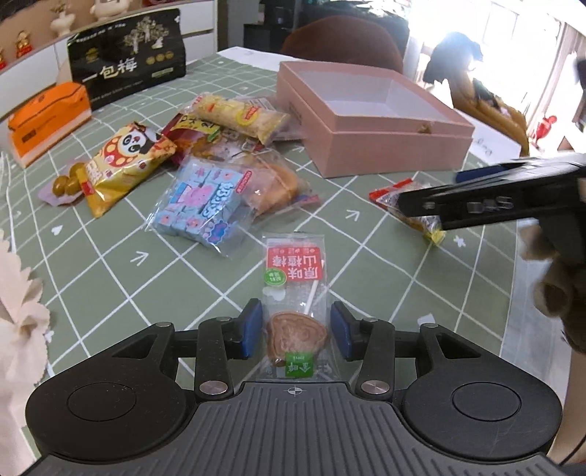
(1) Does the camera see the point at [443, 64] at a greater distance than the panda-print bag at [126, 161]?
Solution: Yes.
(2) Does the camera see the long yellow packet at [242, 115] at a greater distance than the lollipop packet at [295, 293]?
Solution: Yes.
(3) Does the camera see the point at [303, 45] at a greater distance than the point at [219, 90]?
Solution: Yes.
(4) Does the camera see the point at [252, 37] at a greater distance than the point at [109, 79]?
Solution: Yes.
